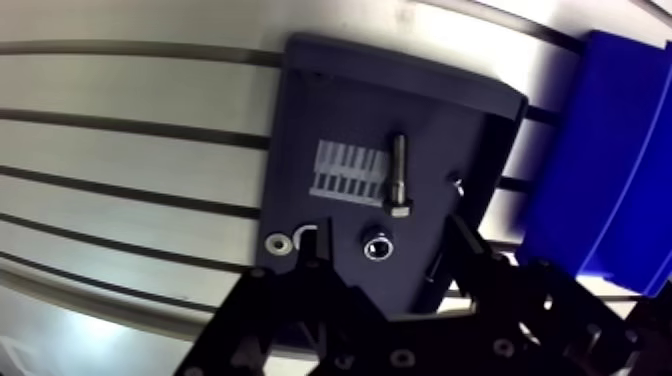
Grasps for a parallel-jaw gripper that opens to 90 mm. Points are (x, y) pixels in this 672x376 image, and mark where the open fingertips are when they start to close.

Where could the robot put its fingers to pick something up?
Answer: [[369, 168], [422, 171]]

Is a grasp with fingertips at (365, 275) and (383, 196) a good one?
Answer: No

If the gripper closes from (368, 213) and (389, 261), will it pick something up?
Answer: Yes

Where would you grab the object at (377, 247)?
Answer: [[345, 245], [408, 232]]

